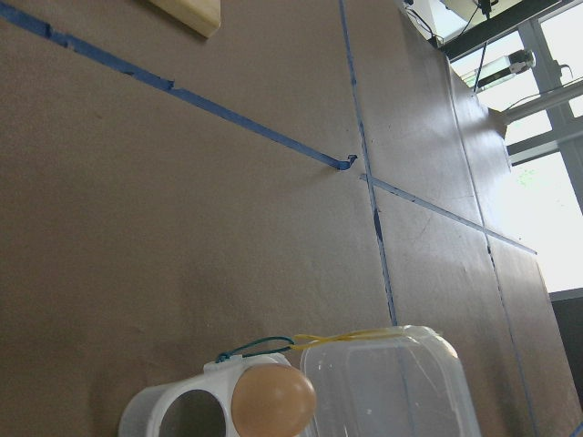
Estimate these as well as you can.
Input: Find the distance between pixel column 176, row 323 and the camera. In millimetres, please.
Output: 252mm.
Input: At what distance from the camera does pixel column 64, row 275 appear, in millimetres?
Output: 211mm.
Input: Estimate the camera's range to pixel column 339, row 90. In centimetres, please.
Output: 49.8cm.
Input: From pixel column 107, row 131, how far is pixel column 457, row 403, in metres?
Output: 0.240m.
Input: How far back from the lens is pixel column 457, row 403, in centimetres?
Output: 20.1cm.
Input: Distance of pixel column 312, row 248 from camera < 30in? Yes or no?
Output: Yes.
